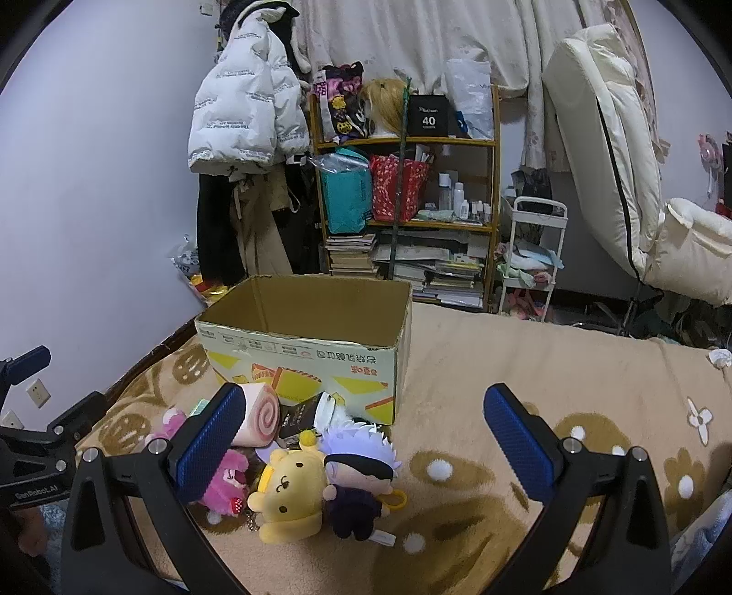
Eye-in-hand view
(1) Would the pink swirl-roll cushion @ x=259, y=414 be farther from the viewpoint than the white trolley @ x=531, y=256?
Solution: No.
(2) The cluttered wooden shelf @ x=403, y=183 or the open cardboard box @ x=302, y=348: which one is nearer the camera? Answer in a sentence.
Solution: Depth-wise, of the cluttered wooden shelf @ x=403, y=183 and the open cardboard box @ x=302, y=348, the nearer is the open cardboard box.
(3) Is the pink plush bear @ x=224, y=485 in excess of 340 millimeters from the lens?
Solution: No.
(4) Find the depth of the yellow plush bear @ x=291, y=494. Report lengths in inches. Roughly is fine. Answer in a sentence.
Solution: Looking through the camera, the yellow plush bear @ x=291, y=494 is about 8 inches away.
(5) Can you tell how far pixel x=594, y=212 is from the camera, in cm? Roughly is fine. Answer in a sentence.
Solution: From the lens, pixel x=594, y=212 is about 67 centimeters away.
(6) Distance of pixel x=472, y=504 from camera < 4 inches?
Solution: No.
